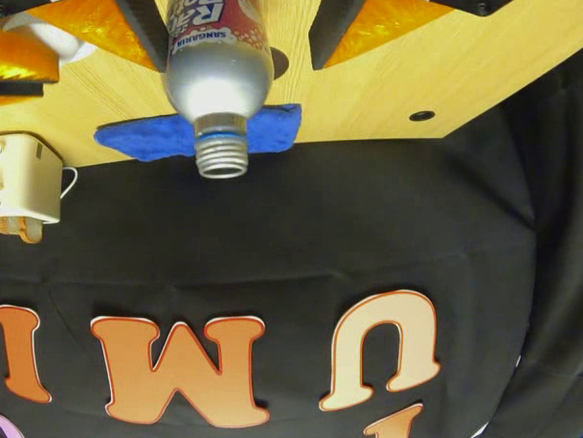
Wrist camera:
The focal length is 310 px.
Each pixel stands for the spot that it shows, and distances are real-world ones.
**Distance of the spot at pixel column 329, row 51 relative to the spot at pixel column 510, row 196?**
0.778 meters.

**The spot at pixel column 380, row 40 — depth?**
0.110 meters.

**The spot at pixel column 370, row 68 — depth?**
0.351 meters.

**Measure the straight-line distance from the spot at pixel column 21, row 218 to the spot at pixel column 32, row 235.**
0.053 meters.

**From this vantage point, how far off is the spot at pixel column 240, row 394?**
0.546 meters.

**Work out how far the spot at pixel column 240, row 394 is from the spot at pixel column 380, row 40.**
0.686 meters.

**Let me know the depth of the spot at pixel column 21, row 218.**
0.385 meters.

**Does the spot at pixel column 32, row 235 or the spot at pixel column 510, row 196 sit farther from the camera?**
The spot at pixel column 510, row 196.

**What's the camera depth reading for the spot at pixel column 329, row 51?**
0.123 meters.

